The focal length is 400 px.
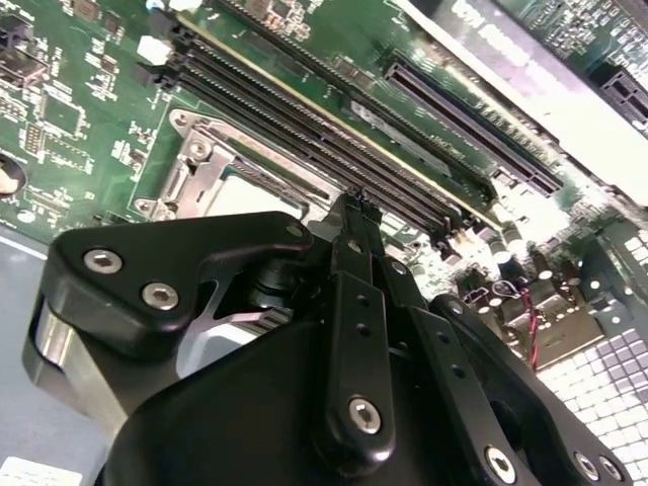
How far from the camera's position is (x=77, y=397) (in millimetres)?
76

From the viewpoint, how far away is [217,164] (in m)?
0.174

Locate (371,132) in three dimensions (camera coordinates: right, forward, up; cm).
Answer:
(1.7, 13.9, 3.8)

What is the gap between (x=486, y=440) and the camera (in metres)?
0.068

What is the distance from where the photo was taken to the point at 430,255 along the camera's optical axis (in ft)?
0.687

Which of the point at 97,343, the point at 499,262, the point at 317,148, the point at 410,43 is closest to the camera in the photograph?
the point at 97,343

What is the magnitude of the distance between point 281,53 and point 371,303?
9.6cm

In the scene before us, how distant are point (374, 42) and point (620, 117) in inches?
3.43

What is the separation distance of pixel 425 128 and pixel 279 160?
0.064 meters

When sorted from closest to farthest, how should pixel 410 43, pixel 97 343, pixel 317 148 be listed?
pixel 97 343 < pixel 410 43 < pixel 317 148

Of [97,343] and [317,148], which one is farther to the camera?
[317,148]

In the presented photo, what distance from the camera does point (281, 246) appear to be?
0.339 ft

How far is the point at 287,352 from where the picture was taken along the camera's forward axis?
0.078 m

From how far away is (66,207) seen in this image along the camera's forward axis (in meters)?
0.208

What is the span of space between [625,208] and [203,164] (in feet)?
0.493

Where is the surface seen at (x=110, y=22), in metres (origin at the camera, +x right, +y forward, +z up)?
(-0.078, 0.146, 0.081)

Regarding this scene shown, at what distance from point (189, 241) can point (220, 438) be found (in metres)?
0.044

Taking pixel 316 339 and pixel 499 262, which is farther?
pixel 499 262

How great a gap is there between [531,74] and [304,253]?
6.7 cm

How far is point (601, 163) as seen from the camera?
0.092m

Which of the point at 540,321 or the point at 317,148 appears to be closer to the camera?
the point at 317,148

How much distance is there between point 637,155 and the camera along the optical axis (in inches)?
3.55

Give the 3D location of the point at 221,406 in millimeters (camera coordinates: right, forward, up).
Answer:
(-16, 62, -26)
